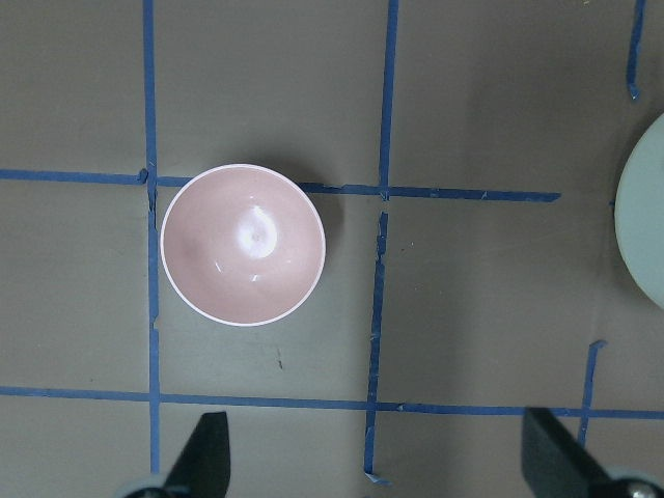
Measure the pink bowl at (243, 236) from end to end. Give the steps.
Actual size ≈ 15.0 cm
Edges: (161, 244), (325, 244)
Size in the image = 325 - 161 = 164 px
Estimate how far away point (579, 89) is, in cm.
48.5
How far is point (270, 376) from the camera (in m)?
0.53
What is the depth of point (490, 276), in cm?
51.3
